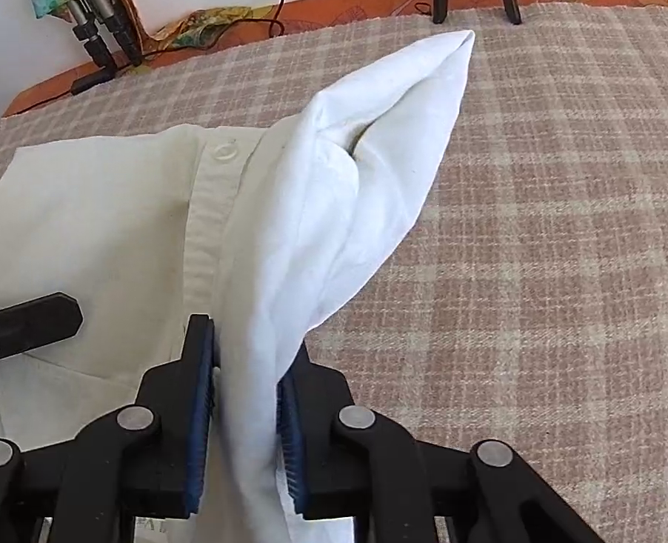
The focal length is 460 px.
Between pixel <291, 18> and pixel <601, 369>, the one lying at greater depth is pixel <291, 18>.
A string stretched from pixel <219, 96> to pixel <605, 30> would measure 359mm.
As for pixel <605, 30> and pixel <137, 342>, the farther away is pixel <605, 30>.
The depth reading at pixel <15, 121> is 500mm.
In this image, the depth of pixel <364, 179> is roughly 116mm.
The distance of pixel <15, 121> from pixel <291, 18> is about 413mm.
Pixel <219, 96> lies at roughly 378mm from the camera.
